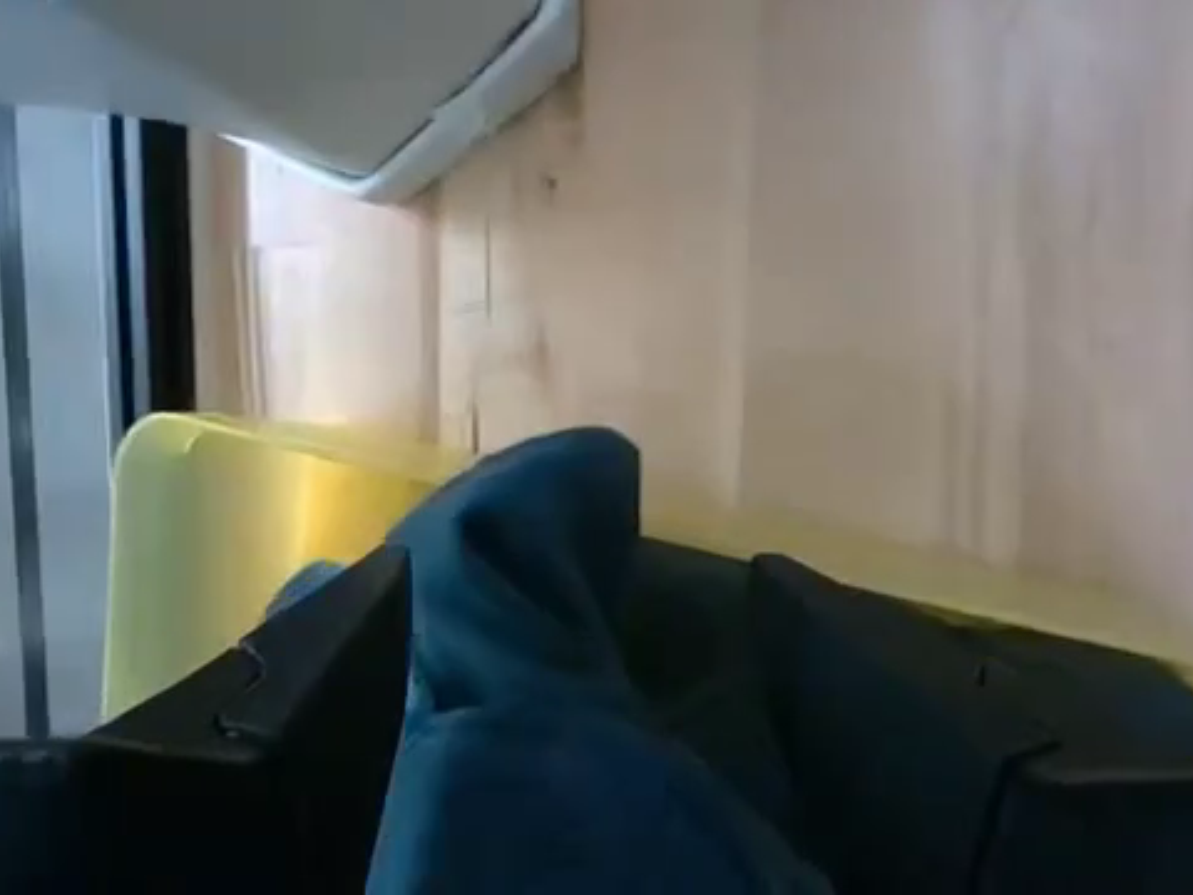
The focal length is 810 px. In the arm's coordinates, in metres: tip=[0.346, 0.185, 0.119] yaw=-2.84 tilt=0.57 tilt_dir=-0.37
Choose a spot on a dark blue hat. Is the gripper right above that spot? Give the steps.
Dark blue hat: at (525, 538)
Spot straight below the gripper: (761, 527)
Gap right in the picture ≈ -0.017 m
Gap up in the picture ≈ 0.006 m
Picture right, in the arm's axes = (cos(yaw), sin(yaw)) = (cos(-2.84), sin(-2.84)) = (-0.955, -0.297)
Picture up, in the arm's axes = (-sin(yaw), cos(yaw)) = (0.297, -0.955)
Move = gap right × picture right + gap up × picture up = -0.017 × (-0.955, -0.297) + 0.006 × (0.297, -0.955) = (0.018, -0.001) m
New position = tip + move = (0.346, 0.185) + (0.018, -0.001) = (0.364, 0.184) m
Distance to move = √(0.018² + (-0.001)²) = 0.018 m
Lined up (within 0.02 m)? 0.018 < 0.02, so yes
